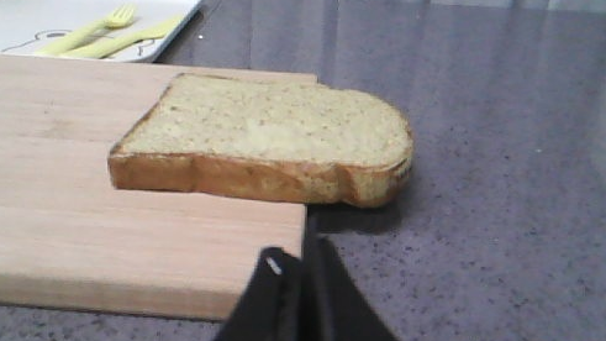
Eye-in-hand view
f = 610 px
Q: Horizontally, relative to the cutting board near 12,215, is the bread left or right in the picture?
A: Right
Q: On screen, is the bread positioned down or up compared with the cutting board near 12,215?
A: Up
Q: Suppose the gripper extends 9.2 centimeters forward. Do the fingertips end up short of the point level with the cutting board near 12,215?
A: Yep
